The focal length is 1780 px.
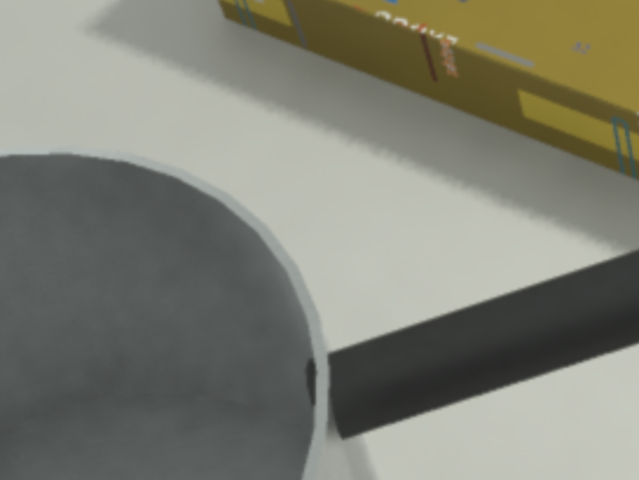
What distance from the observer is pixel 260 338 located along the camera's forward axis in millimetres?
529

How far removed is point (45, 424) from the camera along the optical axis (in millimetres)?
590

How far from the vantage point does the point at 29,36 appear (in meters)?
0.725

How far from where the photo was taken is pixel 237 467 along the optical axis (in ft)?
1.835

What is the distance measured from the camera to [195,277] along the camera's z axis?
52.6cm
